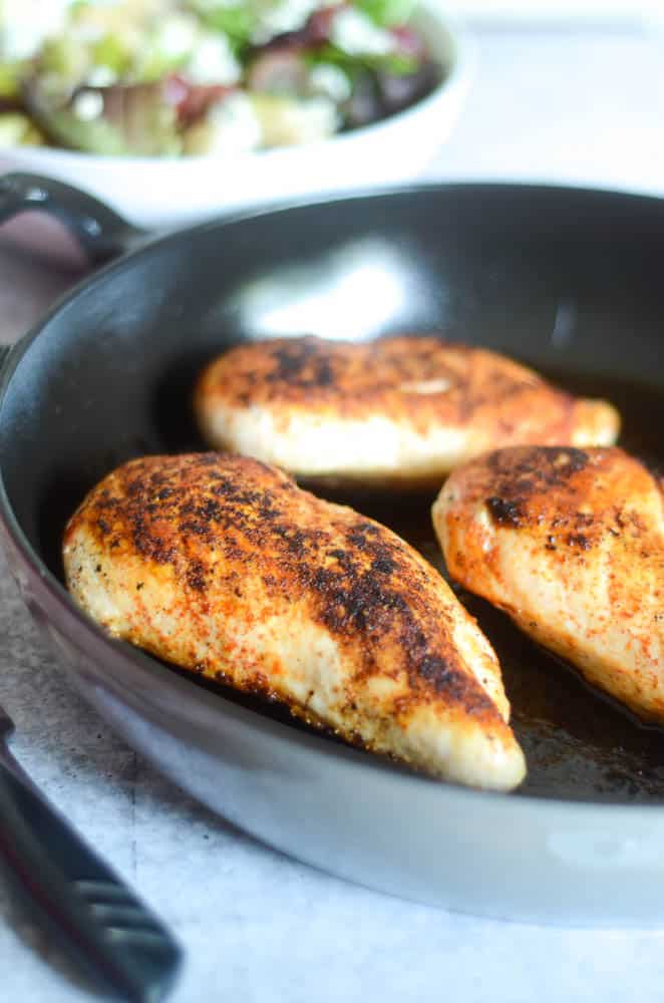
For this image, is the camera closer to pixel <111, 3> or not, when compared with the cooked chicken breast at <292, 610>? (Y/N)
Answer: N
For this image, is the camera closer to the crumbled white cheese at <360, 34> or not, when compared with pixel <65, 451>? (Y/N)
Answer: N
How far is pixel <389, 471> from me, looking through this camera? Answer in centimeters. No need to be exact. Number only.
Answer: 63
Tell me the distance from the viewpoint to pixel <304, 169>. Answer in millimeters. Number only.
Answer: 730
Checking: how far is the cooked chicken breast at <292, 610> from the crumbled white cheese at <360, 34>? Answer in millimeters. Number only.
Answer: 420
